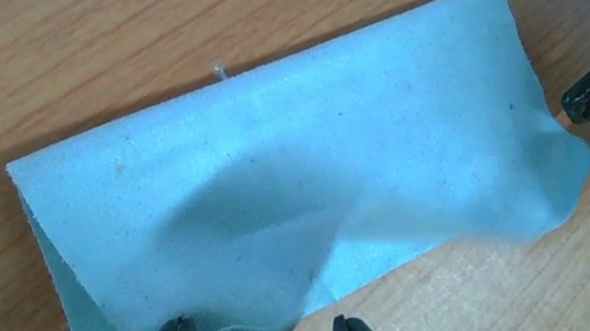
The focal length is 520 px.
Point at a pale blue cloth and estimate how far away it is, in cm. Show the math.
Position in the image: (244, 200)
Edges: (262, 67), (350, 292)
Apparent size = sqrt((350 - 262)^2 + (292 - 67)^2) = 242 px
Actual size: about 5.9 cm
Depth = focal length * actual size / apparent size = 520 * 5.9 / 242 = 12.7 cm
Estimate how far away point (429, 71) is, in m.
0.142
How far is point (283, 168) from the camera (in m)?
0.125
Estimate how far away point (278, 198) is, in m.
0.124
